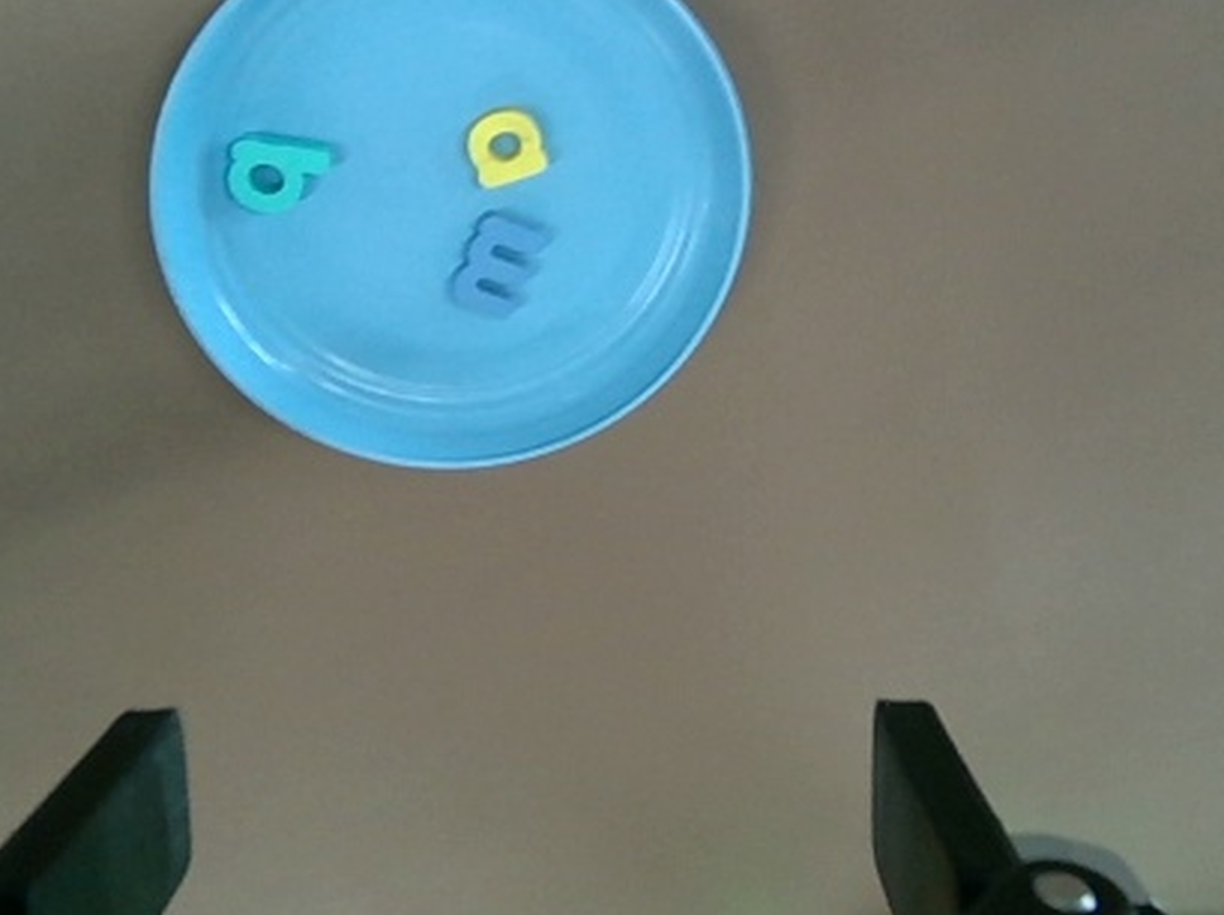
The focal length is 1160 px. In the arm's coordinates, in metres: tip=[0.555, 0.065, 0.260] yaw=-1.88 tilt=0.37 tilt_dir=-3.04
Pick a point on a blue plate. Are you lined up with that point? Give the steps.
Blue plate: pixel (456, 156)
Going straight down, the gripper lands at: (457, 160)
Error right in the picture: about 0.001 m
Error up in the picture: about 0.001 m
Picture right, in the arm's axes = (cos(yaw), sin(yaw)) = (cos(-1.88), sin(-1.88)) = (-0.304, -0.953)
Picture up, in the arm's axes = (-sin(yaw), cos(yaw)) = (0.953, -0.304)
Move = error right * picture right + error up * picture up = 0.001 * (-0.304, -0.953) + 0.001 * (0.953, -0.304) = (0.001, -0.001) m
New position = tip + move = (0.555, 0.065) + (0.001, -0.001) = (0.556, 0.064) m
Length of the move = sqrt(0.001^2 + (-0.001)^2) = 0.001 m
Lined up (within 0.02 m)? 0.001 < 0.02, so yes
